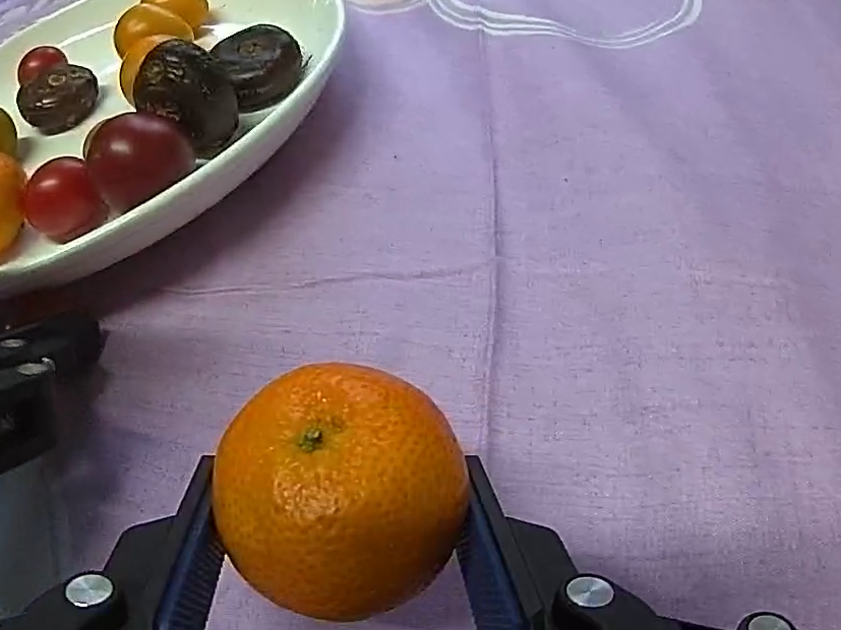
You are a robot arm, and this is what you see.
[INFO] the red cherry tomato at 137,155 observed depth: 0.197 m
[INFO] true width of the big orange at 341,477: 0.042 m
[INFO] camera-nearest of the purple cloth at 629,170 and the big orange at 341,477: The big orange
